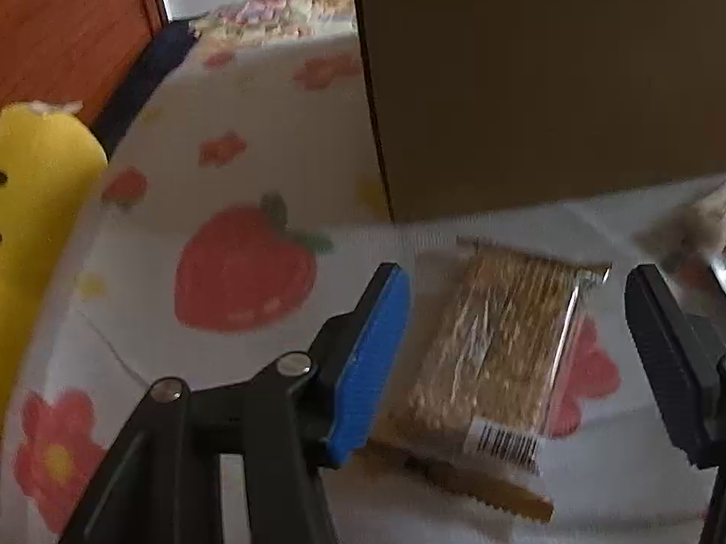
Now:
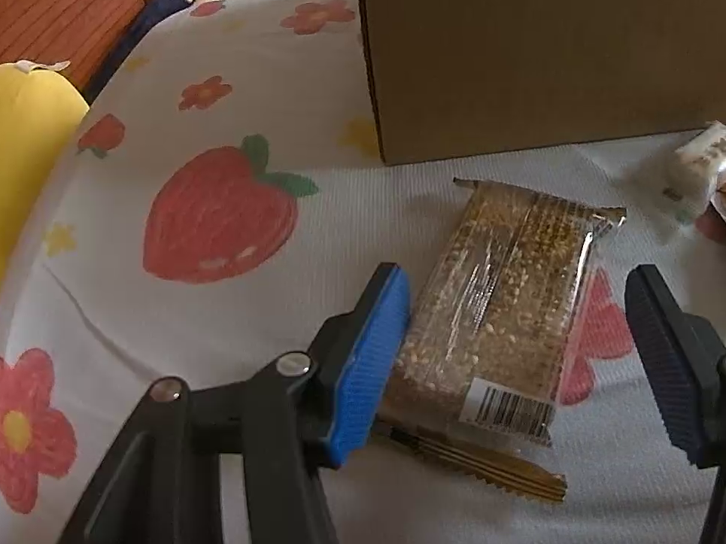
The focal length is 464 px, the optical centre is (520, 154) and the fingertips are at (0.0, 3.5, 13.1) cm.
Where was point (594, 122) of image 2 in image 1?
[587, 180]
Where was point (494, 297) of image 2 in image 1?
[491, 348]
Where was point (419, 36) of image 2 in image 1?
[422, 118]
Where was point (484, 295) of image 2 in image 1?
[482, 346]
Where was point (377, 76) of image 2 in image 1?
[385, 149]
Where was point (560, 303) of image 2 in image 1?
[549, 352]
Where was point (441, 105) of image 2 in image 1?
[444, 174]
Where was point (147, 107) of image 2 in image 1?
[167, 161]
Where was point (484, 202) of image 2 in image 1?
[482, 263]
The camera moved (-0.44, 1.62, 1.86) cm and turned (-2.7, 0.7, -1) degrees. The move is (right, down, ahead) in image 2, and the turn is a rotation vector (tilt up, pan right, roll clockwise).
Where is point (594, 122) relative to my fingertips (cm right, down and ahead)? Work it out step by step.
In image 1: (587, 180)
Lens distortion: small
Corrected for the turn = (587, 180) rotated by (2.7, -0.7, 1) degrees = (581, 159)
Shift in y = 159 - 122 = 37 px
Pixels from centre = 159 - 154 = 5 px
Depth = (focal length * move down - pixels from centre * move ahead) / shift = (464 * 1.62 - 5 * 1.86) / 37 = (751.68 - 9.3) / 37 = 742.38 / 37 = 20.1 cm
Right of the camera = (x - centre x) * depth / focal length = (594 - 520) * 20.1 / 464 = 3.2 cm
Down from the camera = (y - centre y) * depth / focal length = (122 - 154) * 20.1 / 464 = -1.4 cm
Offset = (right, down, depth) - fingertips = (3.2, -1.4, 20.1) - (0.0, 3.5, 13.1) = (3.2, -4.9, 7.0) cm
Between the fingers? no
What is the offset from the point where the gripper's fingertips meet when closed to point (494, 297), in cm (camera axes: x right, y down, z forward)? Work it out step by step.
In image 1: (491, 348)
Lens distortion: too large to triangulate
Depth: about 12.5 cm
Right of the camera = (x - centre x) * depth / focal length = (494 - 520) * 12.5 / 464 = -0.7 cm
Down from the camera = (y - centre y) * depth / focal length = (297 - 154) * 12.5 / 464 = 3.9 cm
Offset = (right, down, depth) - fingertips = (-0.7, 3.9, 12.5) - (0.0, 3.5, 13.1) = (-0.7, 0.4, -0.6) cm
Between the fingers? yes
